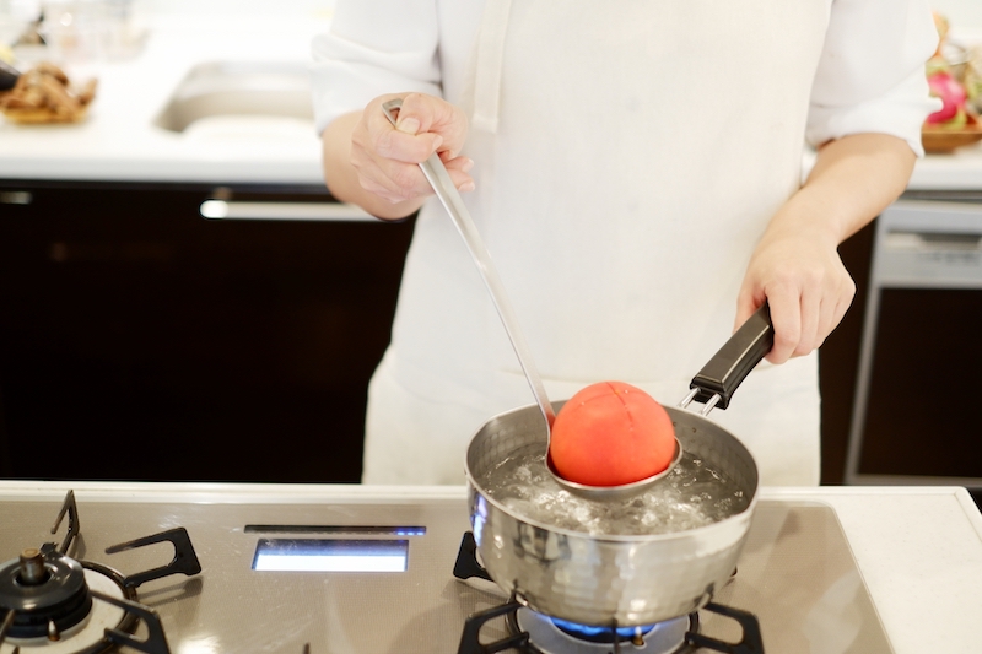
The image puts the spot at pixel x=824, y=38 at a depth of 133.8 cm.
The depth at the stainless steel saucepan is 89.8 cm.
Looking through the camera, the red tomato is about 96.8 cm away.
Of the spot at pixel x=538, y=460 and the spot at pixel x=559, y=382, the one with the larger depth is the spot at pixel x=559, y=382.
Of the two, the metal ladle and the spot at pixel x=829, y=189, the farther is the spot at pixel x=829, y=189.
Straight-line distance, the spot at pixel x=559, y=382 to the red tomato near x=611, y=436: 41.8 cm.
